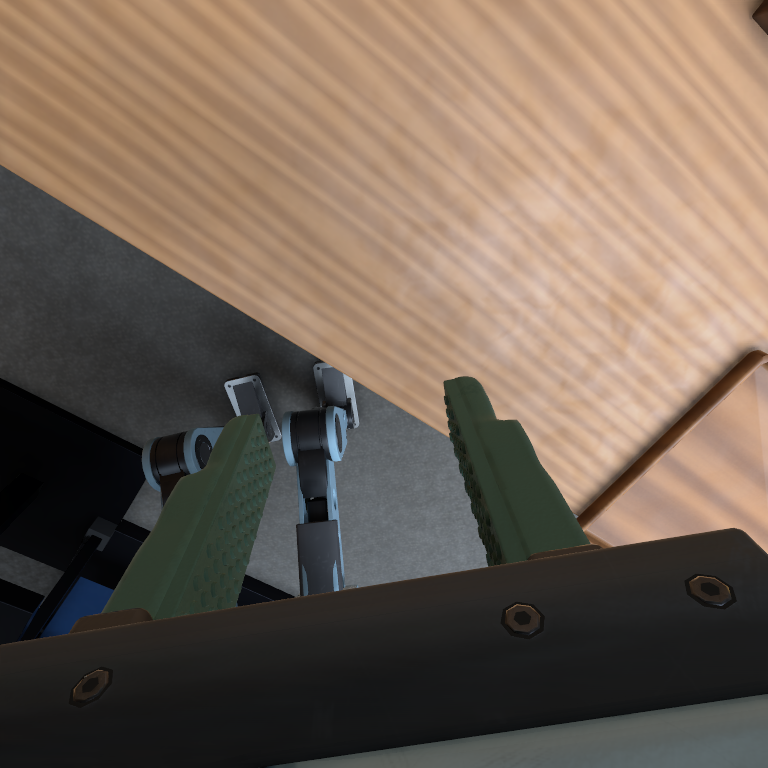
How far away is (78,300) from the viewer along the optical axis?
1.157m

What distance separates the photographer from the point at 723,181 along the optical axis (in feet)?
1.241

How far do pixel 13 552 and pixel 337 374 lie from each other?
3.716 ft

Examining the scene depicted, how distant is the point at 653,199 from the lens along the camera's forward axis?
1.253ft

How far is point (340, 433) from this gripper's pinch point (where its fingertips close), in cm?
70.8

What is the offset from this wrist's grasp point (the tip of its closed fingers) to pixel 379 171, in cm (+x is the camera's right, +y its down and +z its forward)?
(0.5, -17.0, 21.5)

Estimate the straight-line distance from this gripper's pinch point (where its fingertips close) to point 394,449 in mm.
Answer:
1218

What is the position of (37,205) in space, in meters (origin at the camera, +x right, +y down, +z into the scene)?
(-0.750, -0.386, 1.068)

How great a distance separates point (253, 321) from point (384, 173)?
0.884m

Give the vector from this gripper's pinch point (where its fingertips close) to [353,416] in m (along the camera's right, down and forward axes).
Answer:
(-0.067, 0.068, 1.074)

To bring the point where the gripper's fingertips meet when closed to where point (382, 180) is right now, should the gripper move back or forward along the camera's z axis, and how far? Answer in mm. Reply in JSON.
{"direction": "forward", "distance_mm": 217}

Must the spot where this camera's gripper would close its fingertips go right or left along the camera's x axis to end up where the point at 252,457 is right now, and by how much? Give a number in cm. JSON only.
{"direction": "left", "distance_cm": 2.7}

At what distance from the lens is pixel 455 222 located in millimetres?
384

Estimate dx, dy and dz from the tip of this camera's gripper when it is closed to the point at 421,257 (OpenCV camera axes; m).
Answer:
(0.038, -0.113, 0.242)

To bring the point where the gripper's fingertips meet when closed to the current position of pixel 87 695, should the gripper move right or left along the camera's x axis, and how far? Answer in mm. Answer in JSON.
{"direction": "left", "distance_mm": 25}

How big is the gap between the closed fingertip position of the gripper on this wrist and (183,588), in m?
0.074

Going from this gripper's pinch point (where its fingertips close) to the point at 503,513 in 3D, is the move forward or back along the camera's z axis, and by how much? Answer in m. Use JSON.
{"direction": "back", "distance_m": 0.061}

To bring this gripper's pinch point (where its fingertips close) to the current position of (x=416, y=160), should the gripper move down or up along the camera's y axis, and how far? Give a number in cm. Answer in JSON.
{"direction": "up", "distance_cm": 17.7}

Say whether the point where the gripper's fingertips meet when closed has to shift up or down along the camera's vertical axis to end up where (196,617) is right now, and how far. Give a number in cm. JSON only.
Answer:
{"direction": "down", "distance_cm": 1.8}

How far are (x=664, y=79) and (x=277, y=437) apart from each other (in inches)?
44.26
